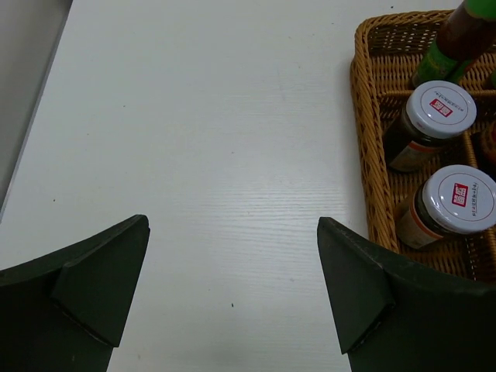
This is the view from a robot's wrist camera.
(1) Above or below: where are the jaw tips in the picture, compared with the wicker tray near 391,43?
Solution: The jaw tips appear below the wicker tray near 391,43 in the picture.
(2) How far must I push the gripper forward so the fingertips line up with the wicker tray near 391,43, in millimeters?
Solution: Roughly 340 mm.
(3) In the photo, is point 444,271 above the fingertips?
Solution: No.
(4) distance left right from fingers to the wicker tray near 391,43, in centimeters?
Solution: Maybe 21 cm to the right.
